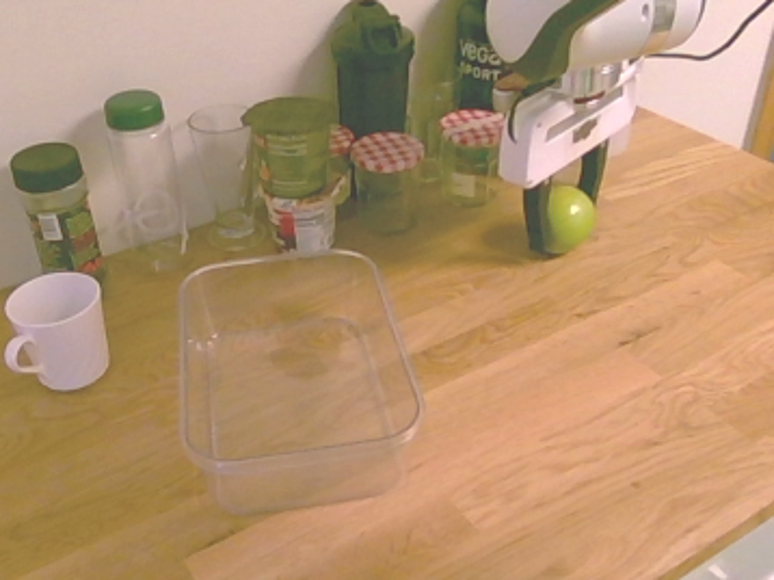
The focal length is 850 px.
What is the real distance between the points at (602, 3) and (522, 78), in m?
0.113
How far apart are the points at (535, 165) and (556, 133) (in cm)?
4.2
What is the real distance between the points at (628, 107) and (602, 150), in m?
0.051
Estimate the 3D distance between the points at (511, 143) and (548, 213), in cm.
10.5
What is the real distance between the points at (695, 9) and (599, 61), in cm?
8.2
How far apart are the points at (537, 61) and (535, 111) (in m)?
0.128
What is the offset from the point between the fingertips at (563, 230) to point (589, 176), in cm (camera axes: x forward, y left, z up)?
-1.0, -2.5, 5.7
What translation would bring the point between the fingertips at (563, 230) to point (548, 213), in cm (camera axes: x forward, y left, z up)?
-6.0, 3.2, 1.2
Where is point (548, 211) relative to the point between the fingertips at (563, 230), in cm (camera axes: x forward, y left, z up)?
-6.2, 3.2, 1.4
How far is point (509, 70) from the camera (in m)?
0.688
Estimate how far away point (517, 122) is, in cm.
78.2
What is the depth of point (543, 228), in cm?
87.4
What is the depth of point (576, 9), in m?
0.600
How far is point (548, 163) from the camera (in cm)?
81.8
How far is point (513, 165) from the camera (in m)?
0.802
